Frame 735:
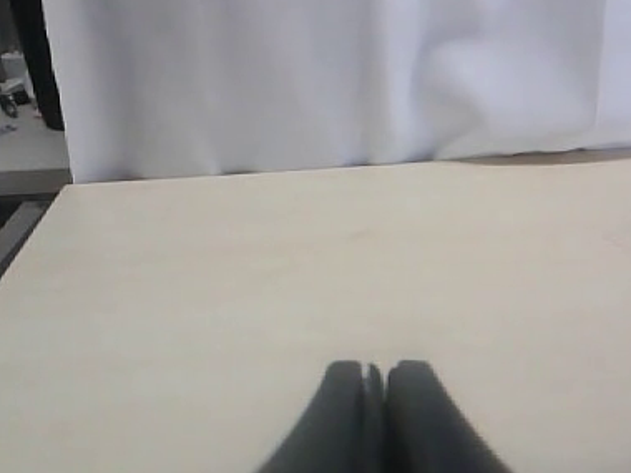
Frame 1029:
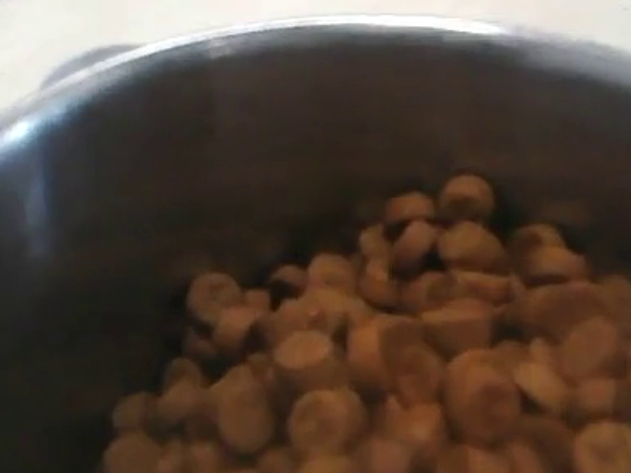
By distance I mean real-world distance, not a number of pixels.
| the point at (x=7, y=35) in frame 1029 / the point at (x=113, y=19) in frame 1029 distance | 35 mm |
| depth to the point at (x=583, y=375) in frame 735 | 415 mm |
